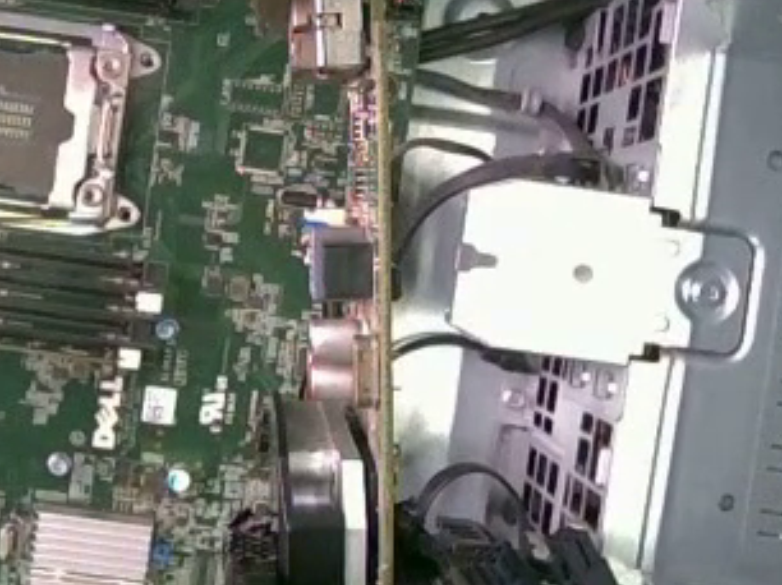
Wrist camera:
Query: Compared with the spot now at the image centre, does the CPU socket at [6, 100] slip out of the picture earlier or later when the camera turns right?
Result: earlier
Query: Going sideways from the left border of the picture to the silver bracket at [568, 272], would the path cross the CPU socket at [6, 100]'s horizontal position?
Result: yes
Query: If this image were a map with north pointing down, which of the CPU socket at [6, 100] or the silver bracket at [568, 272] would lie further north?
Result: the silver bracket
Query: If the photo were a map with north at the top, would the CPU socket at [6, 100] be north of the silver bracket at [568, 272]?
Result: yes
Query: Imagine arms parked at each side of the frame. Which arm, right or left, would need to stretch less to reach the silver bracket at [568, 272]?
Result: right
